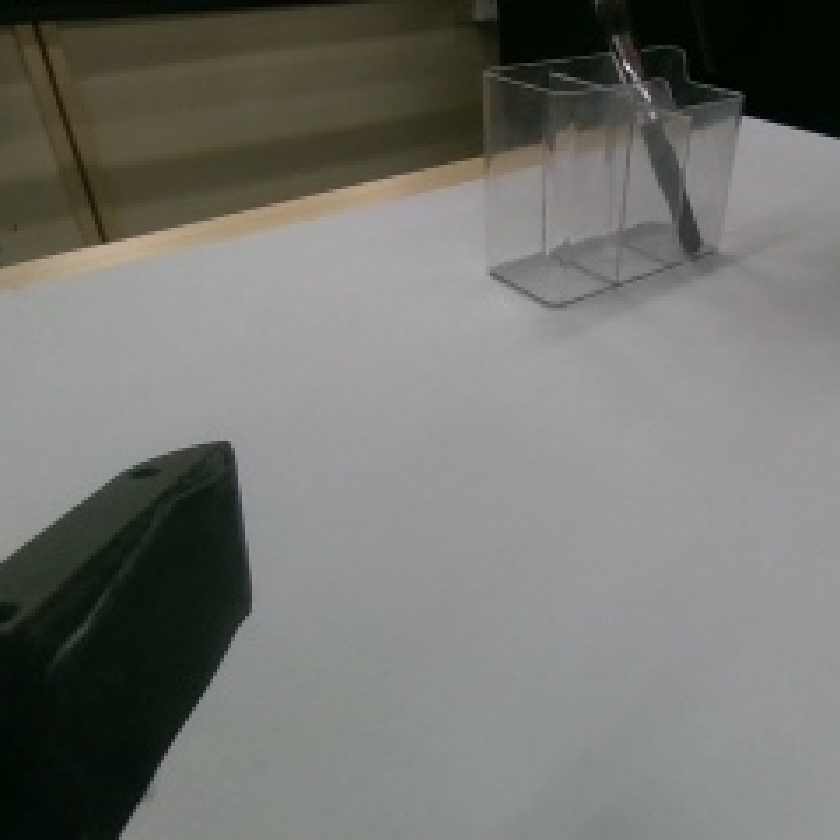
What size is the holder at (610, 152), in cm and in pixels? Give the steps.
True span ≈ 12.0 cm
Edges: (611, 58), (616, 285)
Apparent span = √((616 - 611)² + (285 - 58)²) = 227 px
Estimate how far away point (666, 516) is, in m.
0.251
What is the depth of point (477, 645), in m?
0.207
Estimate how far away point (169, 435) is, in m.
0.282
